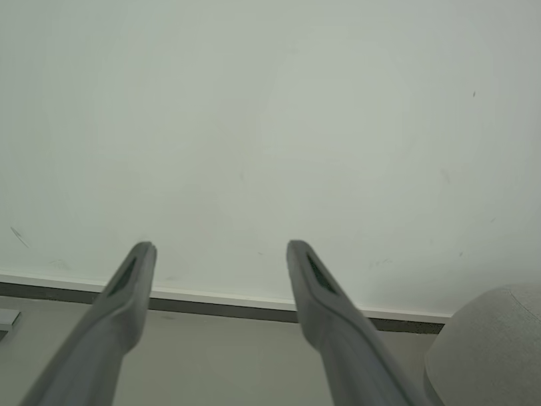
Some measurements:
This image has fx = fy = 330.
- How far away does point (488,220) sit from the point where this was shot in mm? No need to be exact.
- 820 mm.
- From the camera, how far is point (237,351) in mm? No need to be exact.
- 726 mm.
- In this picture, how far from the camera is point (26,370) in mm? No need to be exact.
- 532 mm.
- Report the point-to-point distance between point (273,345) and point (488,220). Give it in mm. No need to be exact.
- 573 mm.
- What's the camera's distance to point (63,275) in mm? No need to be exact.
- 685 mm.
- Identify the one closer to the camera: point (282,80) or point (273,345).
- Point (282,80).
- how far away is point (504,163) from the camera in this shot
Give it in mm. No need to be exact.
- 762 mm.
